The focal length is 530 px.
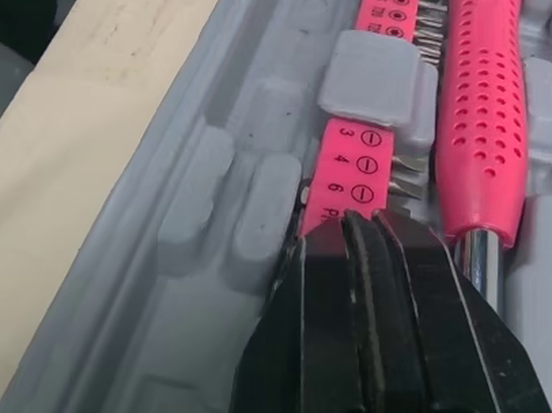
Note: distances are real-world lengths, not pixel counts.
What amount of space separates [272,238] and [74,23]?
10.3cm

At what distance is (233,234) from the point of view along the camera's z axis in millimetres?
114

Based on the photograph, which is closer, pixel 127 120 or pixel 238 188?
pixel 238 188

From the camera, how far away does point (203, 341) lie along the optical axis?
0.104m

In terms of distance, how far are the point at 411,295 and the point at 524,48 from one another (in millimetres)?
121

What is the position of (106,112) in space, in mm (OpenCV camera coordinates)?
(-45, -26, 148)

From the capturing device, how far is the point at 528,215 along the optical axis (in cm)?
11.5

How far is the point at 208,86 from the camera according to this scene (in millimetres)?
125

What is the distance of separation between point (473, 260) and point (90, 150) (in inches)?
3.80

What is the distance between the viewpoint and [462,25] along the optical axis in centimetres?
14.6

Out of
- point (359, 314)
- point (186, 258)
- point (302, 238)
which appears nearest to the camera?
point (359, 314)

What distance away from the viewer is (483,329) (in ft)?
0.208

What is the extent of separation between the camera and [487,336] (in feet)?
0.206

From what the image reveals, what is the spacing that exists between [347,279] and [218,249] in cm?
4.9

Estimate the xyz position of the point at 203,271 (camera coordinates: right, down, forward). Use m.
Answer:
(-0.014, 0.013, 0.111)

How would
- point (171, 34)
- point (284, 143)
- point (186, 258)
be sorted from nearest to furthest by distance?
point (186, 258) < point (284, 143) < point (171, 34)

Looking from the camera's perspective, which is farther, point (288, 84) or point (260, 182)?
point (288, 84)

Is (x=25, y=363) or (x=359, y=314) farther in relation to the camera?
(x=25, y=363)

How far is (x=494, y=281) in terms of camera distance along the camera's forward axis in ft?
0.351

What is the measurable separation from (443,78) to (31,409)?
0.387 feet

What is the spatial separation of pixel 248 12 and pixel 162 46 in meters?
0.035

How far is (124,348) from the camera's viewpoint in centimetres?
10.1

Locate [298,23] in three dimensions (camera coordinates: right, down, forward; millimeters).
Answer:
(7, -55, 160)
